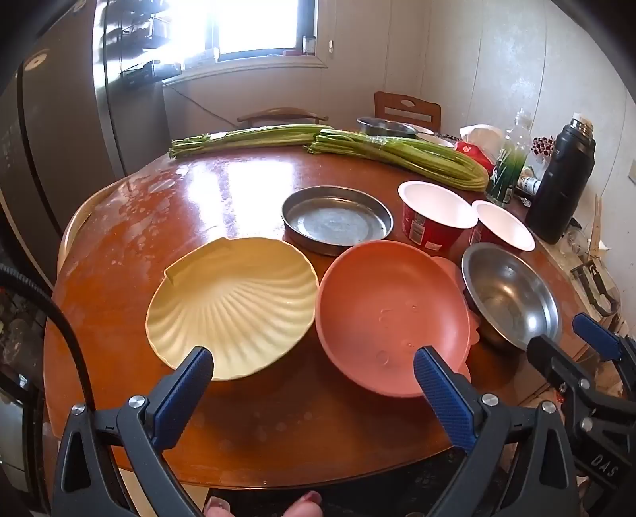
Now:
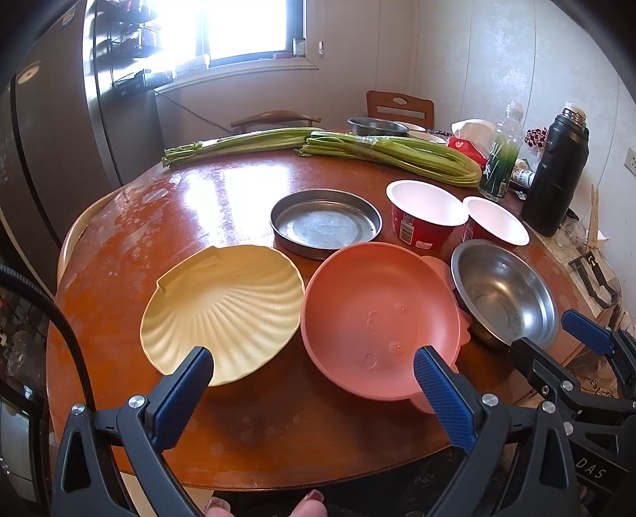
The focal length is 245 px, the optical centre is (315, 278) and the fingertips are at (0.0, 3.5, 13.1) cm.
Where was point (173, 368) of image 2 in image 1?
[178, 362]
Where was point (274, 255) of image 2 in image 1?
[287, 249]
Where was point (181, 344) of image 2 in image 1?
[188, 337]
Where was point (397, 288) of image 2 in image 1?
[409, 287]
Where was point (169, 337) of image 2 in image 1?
[176, 329]
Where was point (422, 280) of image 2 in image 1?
[433, 279]
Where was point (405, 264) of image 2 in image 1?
[417, 263]
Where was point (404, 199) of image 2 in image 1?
[416, 199]
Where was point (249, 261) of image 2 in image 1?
[261, 253]
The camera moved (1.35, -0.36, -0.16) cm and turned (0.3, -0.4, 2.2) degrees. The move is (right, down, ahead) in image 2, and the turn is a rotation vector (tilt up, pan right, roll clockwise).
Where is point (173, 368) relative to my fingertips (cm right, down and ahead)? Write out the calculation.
Same point in image 1: (178, 362)
Lens distortion: too large to triangulate
Depth ≈ 15.8 cm
Right of the camera ≈ -11.1 cm
Down from the camera ≈ 7.1 cm
From the fingertips = (right, down, depth) - fingertips = (-11.1, 7.1, 15.8) - (0.0, 3.5, 13.1) = (-11.1, 3.6, 2.7) cm
Between the fingers? no
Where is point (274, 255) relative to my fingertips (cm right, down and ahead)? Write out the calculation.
Same point in image 1: (287, 249)
Lens distortion: small
With the camera's turn undone = (287, 249) rotated by (-0.3, 0.4, -2.2) degrees = (288, 251)
Parallax in x = 288 - 274 = 14 px
Pixels from centre = 288 - 315 = -27 px
Depth = (focal length × move right - pixels from centre × move ahead) / parallax = (245 × 1.35 - (-27) × (-0.16)) / 14 = (330.75 - 4.32) / 14 = 326.43 / 14 = 23.3 cm
Right of the camera = (x - centre x) × depth / focal length = (274 - 315) × 23.3 / 245 = -3.9 cm
Down from the camera = (y - centre y) × depth / focal length = (255 - 278) × 23.3 / 245 = -2.2 cm
From the fingertips = (right, down, depth) - fingertips = (-3.9, -2.2, 23.3) - (0.0, 3.5, 13.1) = (-3.9, -5.7, 10.2) cm
Between the fingers? no
